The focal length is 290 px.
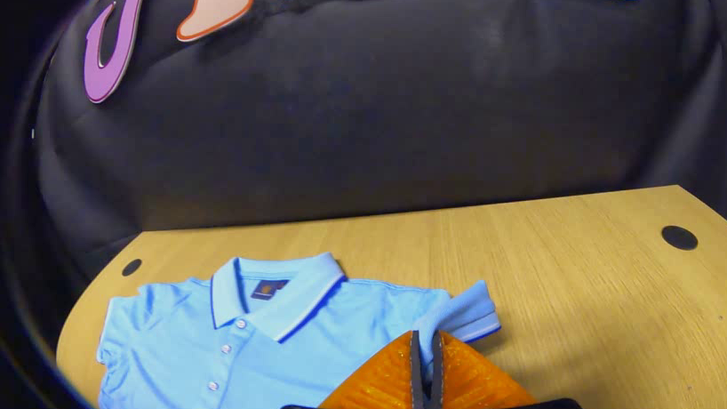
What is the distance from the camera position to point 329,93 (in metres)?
0.304

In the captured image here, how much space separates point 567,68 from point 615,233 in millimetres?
230

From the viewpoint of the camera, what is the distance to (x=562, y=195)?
32.5 centimetres

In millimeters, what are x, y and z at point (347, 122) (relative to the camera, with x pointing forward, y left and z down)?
(319, 21, -107)

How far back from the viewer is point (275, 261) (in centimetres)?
32.7

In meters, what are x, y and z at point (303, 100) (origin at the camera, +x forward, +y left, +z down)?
(0.313, 0.076, -0.136)

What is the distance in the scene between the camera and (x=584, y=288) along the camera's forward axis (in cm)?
18.0

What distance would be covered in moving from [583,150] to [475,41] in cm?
21.4

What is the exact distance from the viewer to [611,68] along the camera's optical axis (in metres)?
0.216

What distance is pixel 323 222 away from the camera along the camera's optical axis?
15.50 inches

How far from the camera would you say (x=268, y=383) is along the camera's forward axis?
0.572ft

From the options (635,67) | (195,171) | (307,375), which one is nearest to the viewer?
(307,375)

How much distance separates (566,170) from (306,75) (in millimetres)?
357

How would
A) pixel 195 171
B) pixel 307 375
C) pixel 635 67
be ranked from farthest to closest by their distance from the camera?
pixel 195 171
pixel 635 67
pixel 307 375

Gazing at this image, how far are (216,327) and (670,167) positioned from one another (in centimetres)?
70.6

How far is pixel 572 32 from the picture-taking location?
0.684ft

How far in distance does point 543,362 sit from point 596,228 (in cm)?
19.8

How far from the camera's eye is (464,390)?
0.076 metres

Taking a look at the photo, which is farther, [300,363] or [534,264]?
[534,264]

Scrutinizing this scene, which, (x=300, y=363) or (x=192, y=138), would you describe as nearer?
(x=300, y=363)

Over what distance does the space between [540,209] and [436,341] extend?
0.267 m

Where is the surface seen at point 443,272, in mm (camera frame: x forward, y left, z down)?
(254, -73, 74)

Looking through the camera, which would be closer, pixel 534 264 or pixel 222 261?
pixel 534 264
